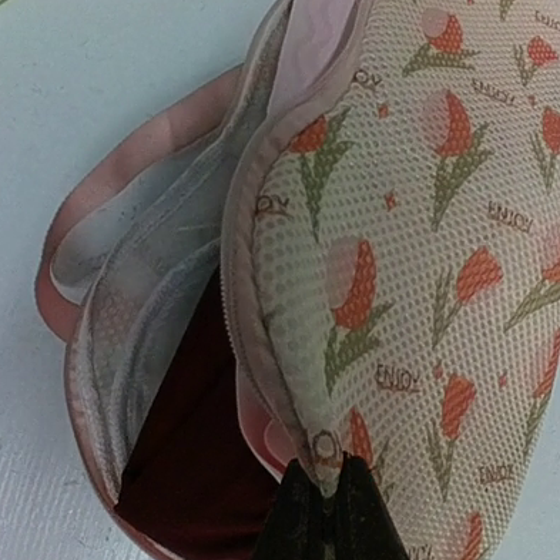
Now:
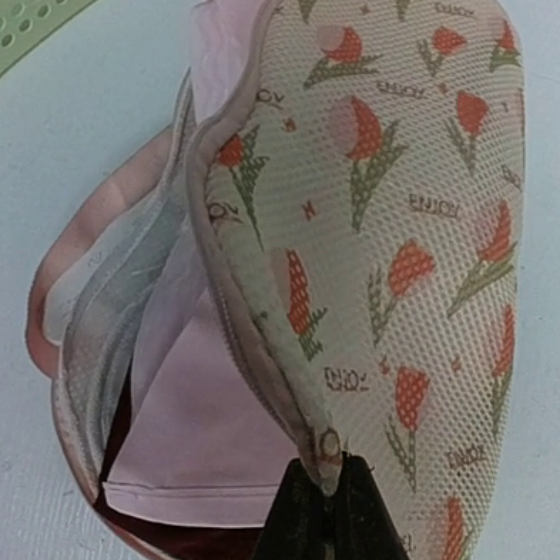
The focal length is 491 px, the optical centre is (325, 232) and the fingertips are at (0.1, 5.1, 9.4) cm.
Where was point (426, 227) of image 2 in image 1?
[500, 237]
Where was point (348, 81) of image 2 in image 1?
[445, 74]
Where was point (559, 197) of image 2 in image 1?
out of view
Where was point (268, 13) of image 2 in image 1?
out of view
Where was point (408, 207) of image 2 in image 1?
[486, 213]
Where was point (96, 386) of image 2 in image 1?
[125, 360]
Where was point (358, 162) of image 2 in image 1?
[445, 159]
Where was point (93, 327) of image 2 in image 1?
[126, 284]
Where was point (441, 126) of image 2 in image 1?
[526, 138]
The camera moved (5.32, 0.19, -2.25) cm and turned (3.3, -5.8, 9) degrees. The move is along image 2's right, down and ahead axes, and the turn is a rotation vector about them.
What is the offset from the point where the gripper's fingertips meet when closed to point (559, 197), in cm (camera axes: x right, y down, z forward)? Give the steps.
Match in image 1: out of view, so can't triangulate
Depth by eye ≈ 27.5 cm
Right of the camera ≈ 14.2 cm
Down from the camera ≈ -2.1 cm
Offset = (right, down, depth) − fingertips = (14.2, -2.1, 27.5) − (0.1, 5.1, 9.4) = (14.1, -7.2, 18.1) cm
Is that point where the fingertips would close? no
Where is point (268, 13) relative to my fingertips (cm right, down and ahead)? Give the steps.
Match in image 1: out of view, so can't triangulate
Depth by eye ≈ 20.3 cm
Right of the camera ≈ -2.5 cm
Down from the camera ≈ -9.8 cm
Offset = (right, down, depth) − fingertips = (-2.5, -9.8, 20.3) − (0.1, 5.1, 9.4) = (-2.6, -14.9, 10.9) cm
Is that point where the fingertips would close? no
